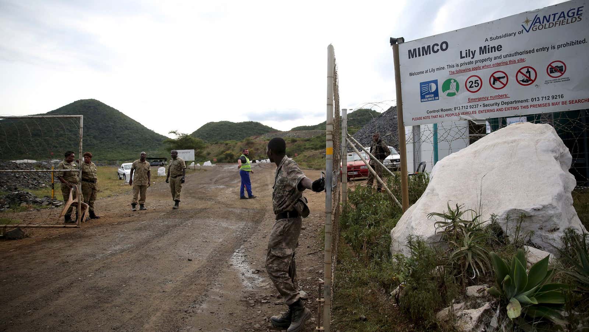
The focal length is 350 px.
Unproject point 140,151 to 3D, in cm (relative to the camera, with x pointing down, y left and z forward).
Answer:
(-310, 3215, 7219)

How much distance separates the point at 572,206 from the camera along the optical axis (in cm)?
372

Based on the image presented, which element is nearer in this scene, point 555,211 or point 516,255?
point 516,255

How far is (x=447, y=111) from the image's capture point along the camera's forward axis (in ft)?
16.9

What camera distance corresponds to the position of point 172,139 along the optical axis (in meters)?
40.2

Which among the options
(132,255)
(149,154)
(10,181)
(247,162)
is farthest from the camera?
(149,154)

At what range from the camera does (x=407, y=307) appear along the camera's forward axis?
3.17 metres

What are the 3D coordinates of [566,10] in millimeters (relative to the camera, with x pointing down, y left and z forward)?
(-2001, -3511, 4473)

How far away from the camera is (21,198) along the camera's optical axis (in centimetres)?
1218

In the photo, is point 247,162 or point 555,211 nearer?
point 555,211

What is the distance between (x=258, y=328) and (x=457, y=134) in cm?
606

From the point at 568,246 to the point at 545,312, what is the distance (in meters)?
1.28

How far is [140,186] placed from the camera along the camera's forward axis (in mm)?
10328

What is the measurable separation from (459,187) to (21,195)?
14259 mm

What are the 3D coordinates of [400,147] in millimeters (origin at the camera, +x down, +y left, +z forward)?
(-269, -1501, 4918)

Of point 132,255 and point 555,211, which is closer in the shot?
point 555,211

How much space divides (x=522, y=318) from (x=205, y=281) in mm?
3653

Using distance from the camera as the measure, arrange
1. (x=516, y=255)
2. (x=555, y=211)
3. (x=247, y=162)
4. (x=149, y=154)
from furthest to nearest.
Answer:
(x=149, y=154), (x=247, y=162), (x=555, y=211), (x=516, y=255)

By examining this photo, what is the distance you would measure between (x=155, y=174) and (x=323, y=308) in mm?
26143

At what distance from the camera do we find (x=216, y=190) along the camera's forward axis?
1521 centimetres

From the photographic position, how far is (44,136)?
25.7ft

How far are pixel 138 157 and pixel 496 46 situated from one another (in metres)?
64.8

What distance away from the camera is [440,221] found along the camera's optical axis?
3598 millimetres
